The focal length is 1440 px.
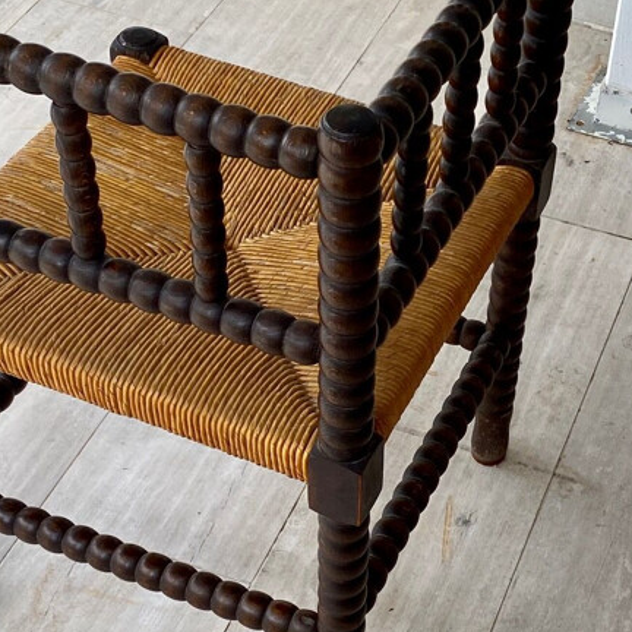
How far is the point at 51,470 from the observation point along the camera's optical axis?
67.7 inches

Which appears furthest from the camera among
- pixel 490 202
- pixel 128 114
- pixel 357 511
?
pixel 490 202

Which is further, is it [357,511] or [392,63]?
[392,63]

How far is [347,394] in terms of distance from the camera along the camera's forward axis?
1.05 m

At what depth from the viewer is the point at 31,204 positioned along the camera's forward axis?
1.26m

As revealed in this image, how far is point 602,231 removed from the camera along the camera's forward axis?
6.71 feet

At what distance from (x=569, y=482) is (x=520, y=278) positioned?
12.6 inches

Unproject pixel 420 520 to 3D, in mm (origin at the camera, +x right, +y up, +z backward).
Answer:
(122, -239, -1677)

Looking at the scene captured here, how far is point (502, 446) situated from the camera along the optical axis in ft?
5.59

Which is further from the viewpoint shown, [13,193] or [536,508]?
[536,508]

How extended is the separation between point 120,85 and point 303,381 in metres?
0.32

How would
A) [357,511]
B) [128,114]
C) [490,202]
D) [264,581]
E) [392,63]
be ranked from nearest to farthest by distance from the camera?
[128,114] < [357,511] < [490,202] < [264,581] < [392,63]

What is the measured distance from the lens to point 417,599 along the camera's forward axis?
1.58 meters

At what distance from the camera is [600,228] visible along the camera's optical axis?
6.73 ft

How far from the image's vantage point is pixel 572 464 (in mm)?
1720

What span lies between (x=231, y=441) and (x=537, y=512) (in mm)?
625

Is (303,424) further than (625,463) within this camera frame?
No

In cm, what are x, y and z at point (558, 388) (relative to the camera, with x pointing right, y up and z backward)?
(31, -9, -181)

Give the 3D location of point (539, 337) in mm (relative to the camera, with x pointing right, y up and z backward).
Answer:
(293, -27, -1882)

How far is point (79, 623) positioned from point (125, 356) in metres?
0.48

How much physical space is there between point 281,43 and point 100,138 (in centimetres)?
108

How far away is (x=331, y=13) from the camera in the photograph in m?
2.46

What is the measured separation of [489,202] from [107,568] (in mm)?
500
